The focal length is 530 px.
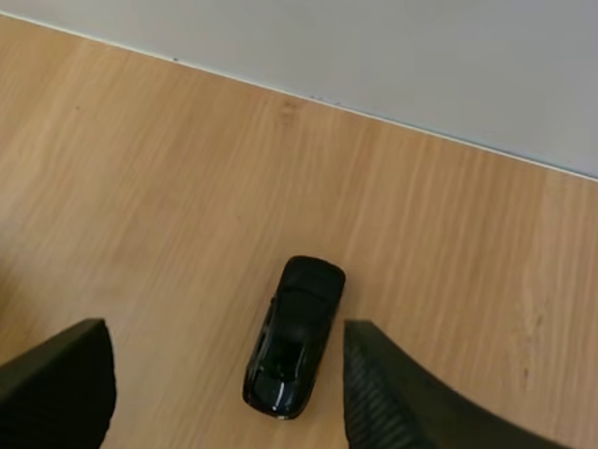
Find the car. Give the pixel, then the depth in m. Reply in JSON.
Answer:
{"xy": [294, 337], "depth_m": 0.215}

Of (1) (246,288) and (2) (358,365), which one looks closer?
(2) (358,365)

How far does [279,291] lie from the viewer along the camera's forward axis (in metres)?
0.226

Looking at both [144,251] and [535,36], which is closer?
[535,36]

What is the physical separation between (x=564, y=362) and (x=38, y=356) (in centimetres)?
20.4

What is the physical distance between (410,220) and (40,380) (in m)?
0.186

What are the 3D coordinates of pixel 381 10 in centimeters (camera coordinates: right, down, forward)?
(3.1, -8.1, 19.5)

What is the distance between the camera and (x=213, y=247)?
0.251m

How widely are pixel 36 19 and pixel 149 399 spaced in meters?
0.229

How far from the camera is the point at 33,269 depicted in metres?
0.254

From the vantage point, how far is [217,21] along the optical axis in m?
0.239

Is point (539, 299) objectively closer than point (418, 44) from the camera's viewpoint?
No

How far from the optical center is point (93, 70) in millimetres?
293

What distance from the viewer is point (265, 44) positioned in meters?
0.244

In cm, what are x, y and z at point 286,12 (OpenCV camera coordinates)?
(-0.5, -8.8, 21.6)

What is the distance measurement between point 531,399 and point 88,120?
252mm

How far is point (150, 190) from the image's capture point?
0.867ft

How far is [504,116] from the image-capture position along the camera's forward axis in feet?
0.753
